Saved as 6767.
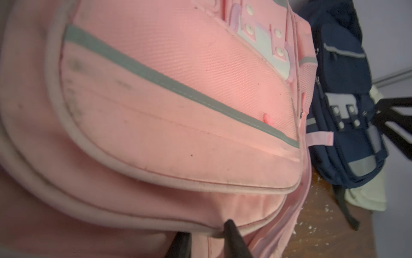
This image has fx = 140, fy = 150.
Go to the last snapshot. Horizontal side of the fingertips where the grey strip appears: left
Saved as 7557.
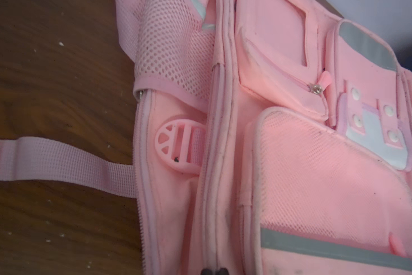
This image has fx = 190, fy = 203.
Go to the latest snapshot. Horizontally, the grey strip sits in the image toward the right.
